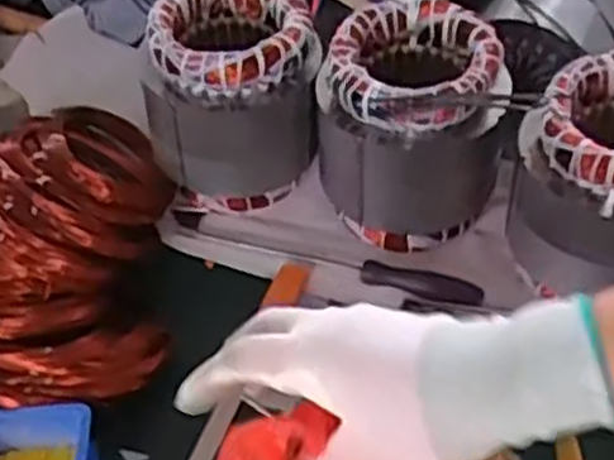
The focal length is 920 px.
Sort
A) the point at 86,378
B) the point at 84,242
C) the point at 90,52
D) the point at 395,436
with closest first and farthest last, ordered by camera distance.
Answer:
the point at 395,436 → the point at 86,378 → the point at 84,242 → the point at 90,52

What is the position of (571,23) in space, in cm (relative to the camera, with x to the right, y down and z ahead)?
(25.7, -20.1, 90.2)

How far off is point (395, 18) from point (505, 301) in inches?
10.36

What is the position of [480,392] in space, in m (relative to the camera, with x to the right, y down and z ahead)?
(0.069, 0.065, 0.368)

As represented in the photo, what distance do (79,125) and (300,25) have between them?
26.8 cm

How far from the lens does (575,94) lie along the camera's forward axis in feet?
2.413

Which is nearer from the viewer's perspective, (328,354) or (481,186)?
(328,354)

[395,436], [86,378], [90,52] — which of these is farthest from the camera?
[90,52]

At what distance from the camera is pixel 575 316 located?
1.248 ft

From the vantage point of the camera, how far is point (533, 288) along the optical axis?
771 millimetres

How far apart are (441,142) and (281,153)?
0.166 metres

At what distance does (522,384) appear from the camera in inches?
14.32

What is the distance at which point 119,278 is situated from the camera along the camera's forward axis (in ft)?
2.587

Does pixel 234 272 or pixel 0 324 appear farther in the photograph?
pixel 234 272

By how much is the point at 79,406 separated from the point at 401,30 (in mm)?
417

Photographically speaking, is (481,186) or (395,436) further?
(481,186)

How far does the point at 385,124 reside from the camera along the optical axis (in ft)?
2.417

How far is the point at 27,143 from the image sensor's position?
844mm

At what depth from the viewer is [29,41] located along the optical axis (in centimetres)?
97.7

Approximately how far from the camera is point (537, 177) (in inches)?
28.26

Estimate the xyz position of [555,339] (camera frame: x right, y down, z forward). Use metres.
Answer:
(0.100, 0.044, 0.373)

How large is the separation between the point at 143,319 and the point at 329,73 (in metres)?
0.259

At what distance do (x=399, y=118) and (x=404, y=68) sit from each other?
11.0cm
